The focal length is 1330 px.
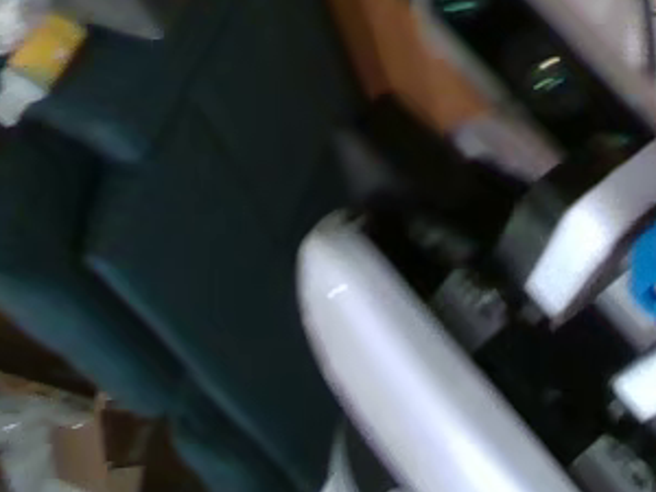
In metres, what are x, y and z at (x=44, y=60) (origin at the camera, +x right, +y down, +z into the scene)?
(-0.416, -0.274, 1.994)

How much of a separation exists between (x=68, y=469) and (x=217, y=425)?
5.842 feet

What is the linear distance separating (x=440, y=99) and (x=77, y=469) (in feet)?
7.16

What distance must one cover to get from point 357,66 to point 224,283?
49.6 cm

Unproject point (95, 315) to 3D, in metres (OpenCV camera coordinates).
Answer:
(-0.365, 0.110, 2.113)

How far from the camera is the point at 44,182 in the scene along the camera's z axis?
6.766 feet

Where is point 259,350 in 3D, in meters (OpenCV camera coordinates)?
(-0.131, 0.200, 2.540)

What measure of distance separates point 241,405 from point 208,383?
14.2 cm

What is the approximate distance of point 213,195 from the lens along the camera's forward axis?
2.20 metres

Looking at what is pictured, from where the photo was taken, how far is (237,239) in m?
2.32

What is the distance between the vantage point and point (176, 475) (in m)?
4.27

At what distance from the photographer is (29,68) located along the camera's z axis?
2.00 metres

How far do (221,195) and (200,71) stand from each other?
0.838 feet

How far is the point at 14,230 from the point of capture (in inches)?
79.44

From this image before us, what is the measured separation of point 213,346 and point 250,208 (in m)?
0.26

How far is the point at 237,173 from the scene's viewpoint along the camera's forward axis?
224.3 cm

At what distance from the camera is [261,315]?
2.50 meters

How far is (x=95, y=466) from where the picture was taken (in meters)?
4.07
